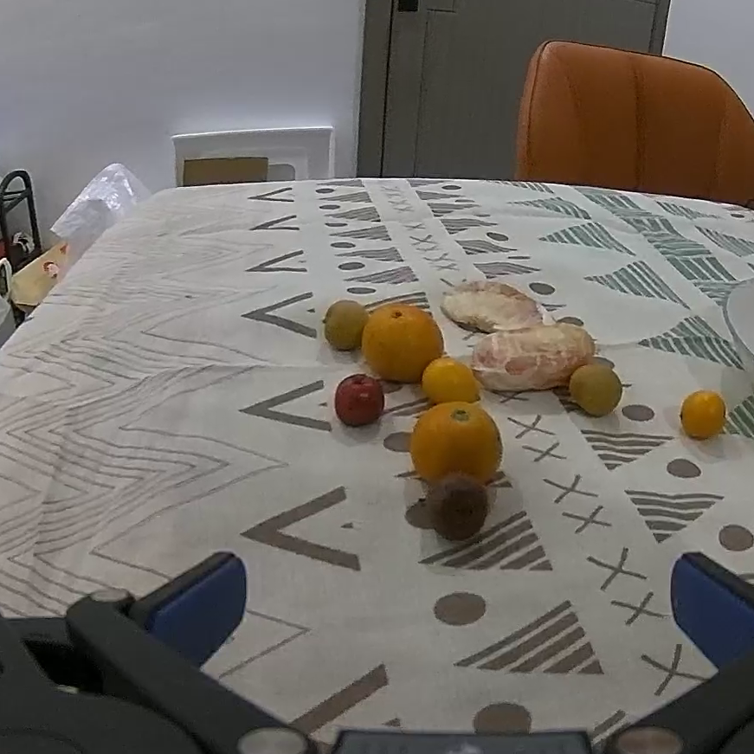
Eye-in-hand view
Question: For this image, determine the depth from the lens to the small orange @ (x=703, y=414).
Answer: 30.6cm, roughly.

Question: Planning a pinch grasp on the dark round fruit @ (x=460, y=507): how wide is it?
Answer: Approximately 2.4cm.

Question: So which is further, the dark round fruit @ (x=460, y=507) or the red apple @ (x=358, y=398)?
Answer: The red apple, it's more distant.

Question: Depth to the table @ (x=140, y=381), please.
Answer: 30.5cm, roughly.

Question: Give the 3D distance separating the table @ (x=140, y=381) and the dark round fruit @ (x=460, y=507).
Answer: Roughly 18.7cm.

